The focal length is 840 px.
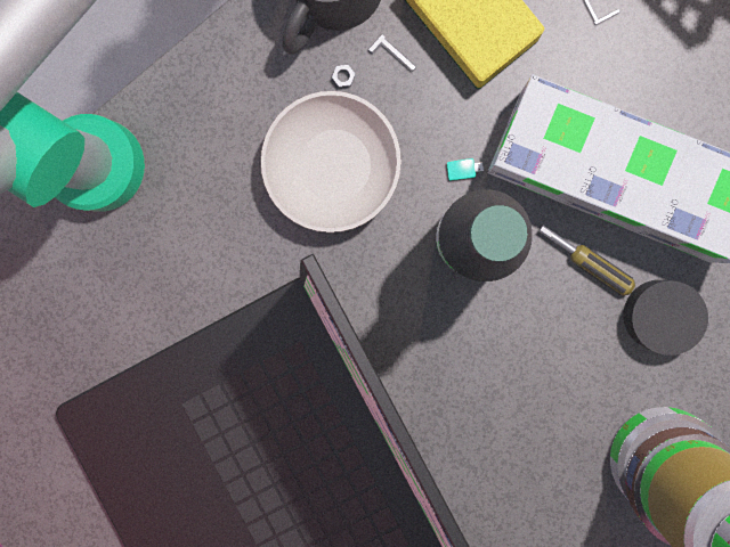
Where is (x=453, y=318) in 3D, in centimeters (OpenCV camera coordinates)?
(7.2, 3.7, 68.8)

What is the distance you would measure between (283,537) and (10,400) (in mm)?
258

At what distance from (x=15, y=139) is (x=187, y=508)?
1.092ft

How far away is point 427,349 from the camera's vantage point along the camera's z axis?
0.69m

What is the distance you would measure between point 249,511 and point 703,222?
41.8 cm

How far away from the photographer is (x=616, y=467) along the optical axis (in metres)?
0.66

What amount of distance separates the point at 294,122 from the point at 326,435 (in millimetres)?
254

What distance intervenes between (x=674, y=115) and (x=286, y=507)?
445 mm

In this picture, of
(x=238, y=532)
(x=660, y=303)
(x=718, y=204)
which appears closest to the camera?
(x=718, y=204)

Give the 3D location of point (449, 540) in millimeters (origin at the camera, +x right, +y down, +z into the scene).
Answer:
(47, 148, 467)

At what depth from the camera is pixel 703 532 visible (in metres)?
0.50

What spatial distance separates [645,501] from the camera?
59.7 centimetres

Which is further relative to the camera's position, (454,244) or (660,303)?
(660,303)

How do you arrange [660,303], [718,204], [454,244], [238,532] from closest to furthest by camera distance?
1. [454,244]
2. [718,204]
3. [660,303]
4. [238,532]

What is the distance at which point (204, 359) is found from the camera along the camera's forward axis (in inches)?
27.17

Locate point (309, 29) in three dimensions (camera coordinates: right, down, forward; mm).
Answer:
(-44, -193, 665)

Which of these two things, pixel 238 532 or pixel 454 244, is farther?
pixel 238 532

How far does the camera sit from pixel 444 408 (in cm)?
69.1

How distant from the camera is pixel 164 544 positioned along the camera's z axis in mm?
697

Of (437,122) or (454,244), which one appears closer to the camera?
(454,244)

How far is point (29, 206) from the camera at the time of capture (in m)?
0.71

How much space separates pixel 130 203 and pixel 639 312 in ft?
1.38

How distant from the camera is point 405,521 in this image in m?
0.68
